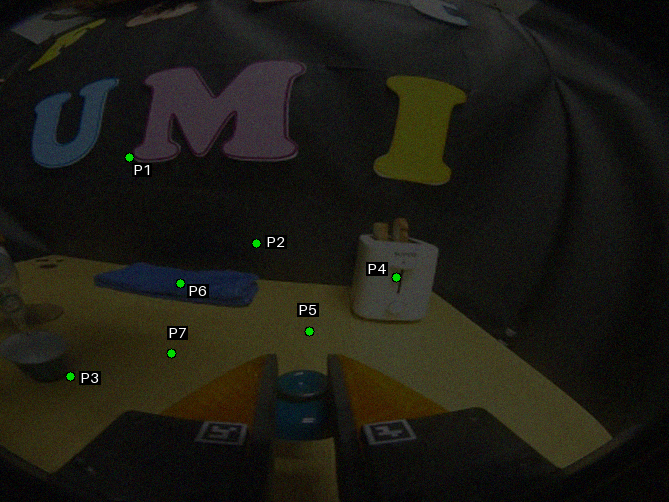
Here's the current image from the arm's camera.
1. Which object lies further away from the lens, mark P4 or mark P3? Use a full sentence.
In terms of distance to the camera, between mark P4 and mark P3 the larger belongs to mark P4.
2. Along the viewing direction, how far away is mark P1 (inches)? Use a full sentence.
From the viewpoint of this photo, mark P1 is 21.2 in away.
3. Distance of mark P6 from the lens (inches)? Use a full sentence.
The camera sees mark P6 at a depth of 19.9 in.
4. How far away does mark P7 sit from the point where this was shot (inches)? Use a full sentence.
Mark P7 has a depth from the camera of 11.5 in.
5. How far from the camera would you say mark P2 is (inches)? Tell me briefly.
Mark P2 is at a depth of 24.8 in.
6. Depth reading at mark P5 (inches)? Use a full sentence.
The camera sees mark P5 at a depth of 16.5 in.
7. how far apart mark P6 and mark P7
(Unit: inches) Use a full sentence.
The straight-line distance between mark P6 and mark P7 is 9.8 in.
